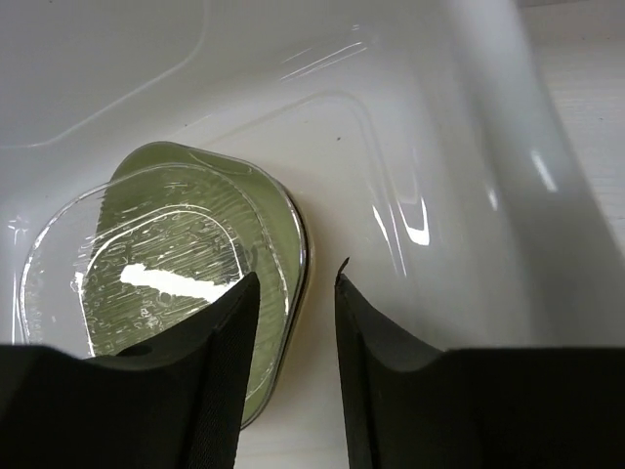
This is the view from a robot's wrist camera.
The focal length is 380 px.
distance camera the spot at pixel <73, 150> around 291 millimetres
distance camera the spot at pixel <240, 265> around 205 millimetres
distance camera the spot at pixel <275, 141> around 238 millimetres
distance camera the spot at pixel <228, 229> around 209 millimetres
